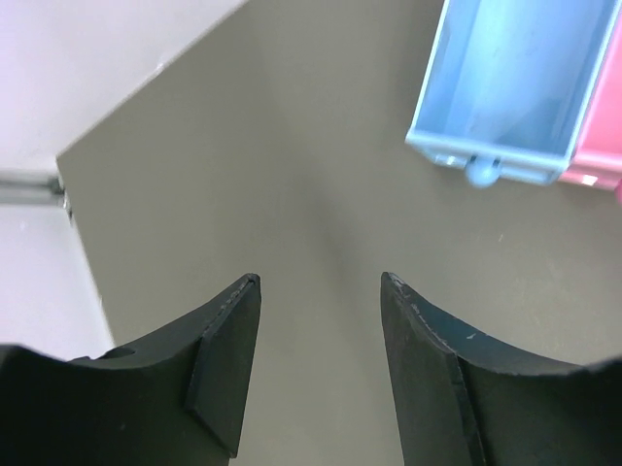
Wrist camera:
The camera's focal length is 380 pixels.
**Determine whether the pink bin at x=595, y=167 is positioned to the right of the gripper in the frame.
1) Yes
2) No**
1)

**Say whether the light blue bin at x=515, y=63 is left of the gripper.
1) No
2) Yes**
1)

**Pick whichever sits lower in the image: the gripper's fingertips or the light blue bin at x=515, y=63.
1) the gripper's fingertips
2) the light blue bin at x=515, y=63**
1)

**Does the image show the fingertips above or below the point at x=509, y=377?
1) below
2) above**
2)

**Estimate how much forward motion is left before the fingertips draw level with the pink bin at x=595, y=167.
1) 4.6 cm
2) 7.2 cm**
2)

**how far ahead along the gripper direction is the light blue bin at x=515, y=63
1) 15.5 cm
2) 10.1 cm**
1)

